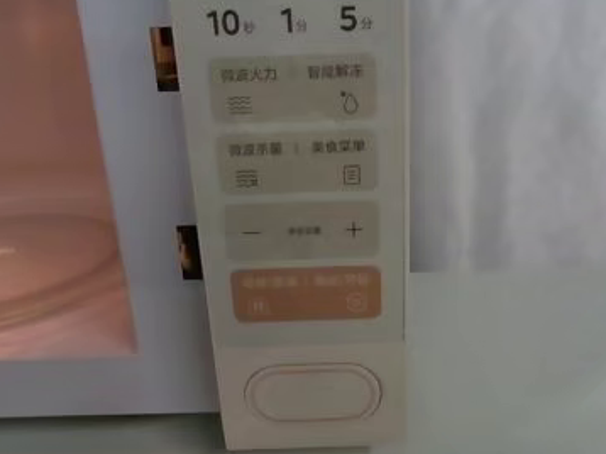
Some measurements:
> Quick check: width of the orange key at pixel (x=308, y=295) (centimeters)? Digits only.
2.2
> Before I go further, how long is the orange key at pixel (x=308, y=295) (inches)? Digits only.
2.3
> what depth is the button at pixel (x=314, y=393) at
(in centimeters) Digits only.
27.9
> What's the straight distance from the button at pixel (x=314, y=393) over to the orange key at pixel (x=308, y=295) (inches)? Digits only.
1.8
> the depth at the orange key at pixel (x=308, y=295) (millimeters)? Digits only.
261
